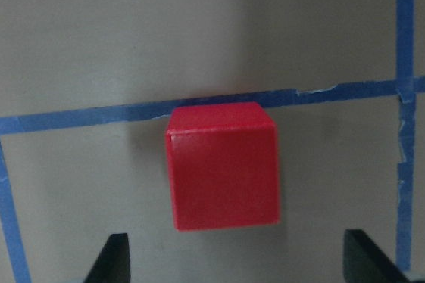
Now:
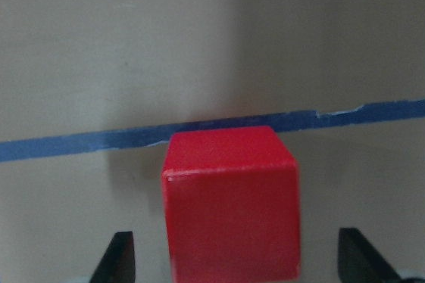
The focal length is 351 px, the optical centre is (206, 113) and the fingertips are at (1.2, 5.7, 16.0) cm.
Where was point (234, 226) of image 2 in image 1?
[224, 176]
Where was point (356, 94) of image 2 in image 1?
[330, 75]
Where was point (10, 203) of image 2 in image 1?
[32, 168]
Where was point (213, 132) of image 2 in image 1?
[208, 106]
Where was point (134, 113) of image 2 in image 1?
[141, 90]
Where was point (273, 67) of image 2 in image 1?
[259, 52]
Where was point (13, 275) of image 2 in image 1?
[33, 232]
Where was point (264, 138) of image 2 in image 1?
[250, 109]
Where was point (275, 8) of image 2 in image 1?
[262, 1]
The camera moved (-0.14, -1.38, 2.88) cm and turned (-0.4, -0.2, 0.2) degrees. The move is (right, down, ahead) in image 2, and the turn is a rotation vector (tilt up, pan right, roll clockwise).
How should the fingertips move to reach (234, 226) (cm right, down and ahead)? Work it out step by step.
Same point in image 1: (224, 176)
Lens distortion: small
Corrected for the turn = (224, 176) rotated by (0.4, 0.2, -0.2) degrees = (225, 173)
Parallax in y = 173 - 226 = -53 px
Pixels from centre = 173 - 113 = 60 px
Depth = (focal length * move down - pixels from centre * move ahead) / parallax = (351 * (-1.38) - 60 * 2.88) / (-53) = (-484.38 - 172.8) / (-53) = -657.18 / (-53) = 12.4 cm
Right of the camera = (x - centre x) * depth / focal length = (234 - 206) * 12.4 / 351 = 1.0 cm
Down from the camera = (y - centre y) * depth / focal length = (226 - 113) * 12.4 / 351 = 4.0 cm
From the fingertips = (right, down, depth) - fingertips = (1.0, 4.0, 12.4) - (1.2, 5.7, 16.0) = (-0.2, -1.7, -3.6) cm
Between the fingers? no
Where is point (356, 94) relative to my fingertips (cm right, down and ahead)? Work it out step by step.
Same point in image 1: (330, 75)
Lens distortion: small
Corrected for the turn = (330, 75) rotated by (0.4, 0.2, -0.2) degrees = (331, 72)
Parallax in x = 331 - 356 = -25 px
Pixels from centre = 331 - 206 = 125 px
Depth = (focal length * move right - pixels from centre * move ahead) / parallax = (351 * (-0.14) - 125 * 2.88) / (-25) = (-49.14 - 360) / (-25) = -409.14 / (-25) = 16.4 cm
Right of the camera = (x - centre x) * depth / focal length = (356 - 206) * 16.4 / 351 = 7.0 cm
Down from the camera = (y - centre y) * depth / focal length = (94 - 113) * 16.4 / 351 = -0.9 cm
From the fingertips = (right, down, depth) - fingertips = (7.0, -0.9, 16.4) - (1.2, 5.7, 16.0) = (5.8, -6.6, 0.4) cm
Between the fingers? no
